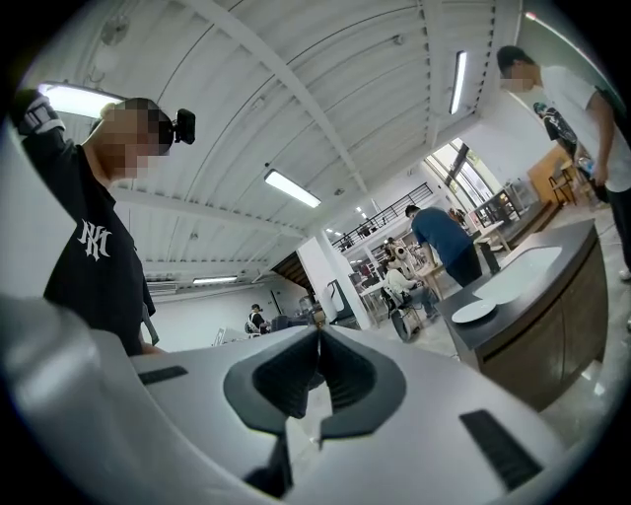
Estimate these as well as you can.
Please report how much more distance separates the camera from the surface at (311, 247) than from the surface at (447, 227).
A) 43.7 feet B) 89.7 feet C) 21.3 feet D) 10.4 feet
D

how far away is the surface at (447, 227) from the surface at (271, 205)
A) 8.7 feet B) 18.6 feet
A

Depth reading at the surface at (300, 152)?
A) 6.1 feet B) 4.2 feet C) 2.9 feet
A

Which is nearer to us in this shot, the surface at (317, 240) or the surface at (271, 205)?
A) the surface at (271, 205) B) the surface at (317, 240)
A

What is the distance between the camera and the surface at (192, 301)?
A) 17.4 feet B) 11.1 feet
B

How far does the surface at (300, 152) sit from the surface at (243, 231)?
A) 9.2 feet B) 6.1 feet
B

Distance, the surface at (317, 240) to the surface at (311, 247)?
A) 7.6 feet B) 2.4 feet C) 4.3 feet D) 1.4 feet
B

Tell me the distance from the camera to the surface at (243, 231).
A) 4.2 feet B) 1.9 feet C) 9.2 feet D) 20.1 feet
C

